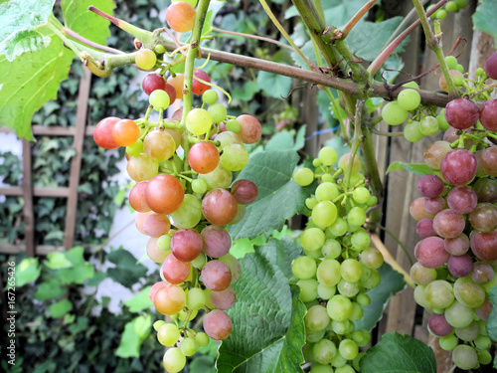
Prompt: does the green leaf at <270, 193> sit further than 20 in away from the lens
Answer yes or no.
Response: no

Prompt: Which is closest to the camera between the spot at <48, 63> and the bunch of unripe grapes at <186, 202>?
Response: the bunch of unripe grapes at <186, 202>

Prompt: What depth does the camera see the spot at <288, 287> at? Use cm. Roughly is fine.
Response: 34 cm or so.

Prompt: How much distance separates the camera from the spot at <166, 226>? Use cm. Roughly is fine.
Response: Somewhere near 27 cm.

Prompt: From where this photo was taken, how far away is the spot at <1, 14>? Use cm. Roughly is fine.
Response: 27 cm.

